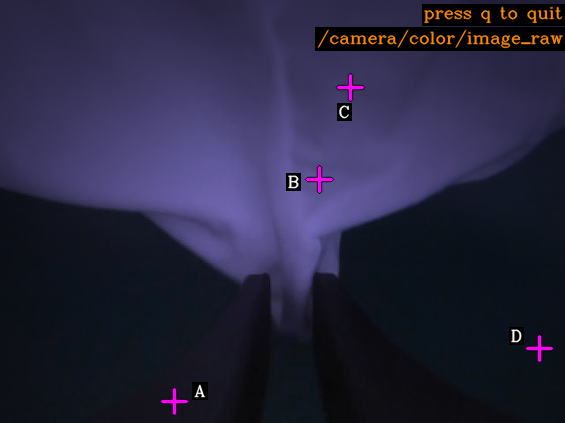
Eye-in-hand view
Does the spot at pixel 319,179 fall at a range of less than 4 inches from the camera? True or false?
false
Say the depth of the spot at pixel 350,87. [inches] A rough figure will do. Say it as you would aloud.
five inches
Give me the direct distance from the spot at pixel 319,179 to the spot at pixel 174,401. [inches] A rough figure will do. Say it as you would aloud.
three inches
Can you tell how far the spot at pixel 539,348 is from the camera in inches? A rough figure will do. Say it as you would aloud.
five inches
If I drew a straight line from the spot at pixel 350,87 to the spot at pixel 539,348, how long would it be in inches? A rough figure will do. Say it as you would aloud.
four inches
